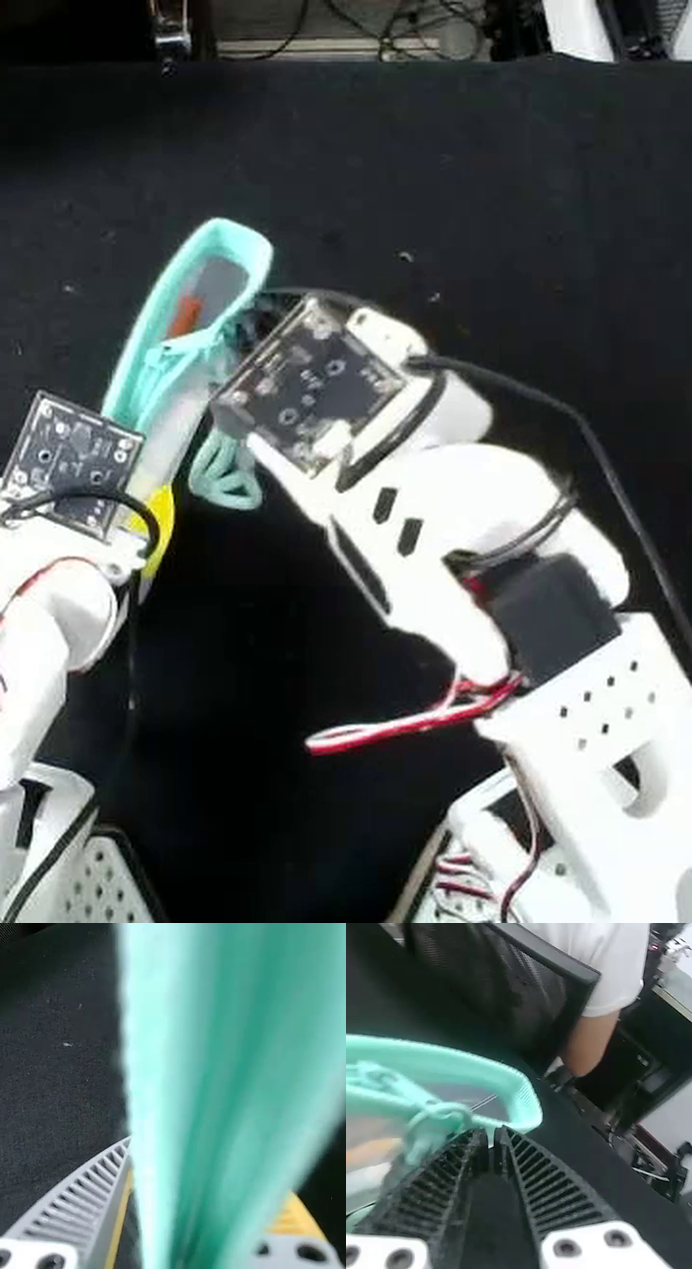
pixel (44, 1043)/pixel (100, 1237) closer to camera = pixel (100, 1237)
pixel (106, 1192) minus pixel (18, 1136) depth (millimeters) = -174
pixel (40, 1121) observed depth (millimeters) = 272
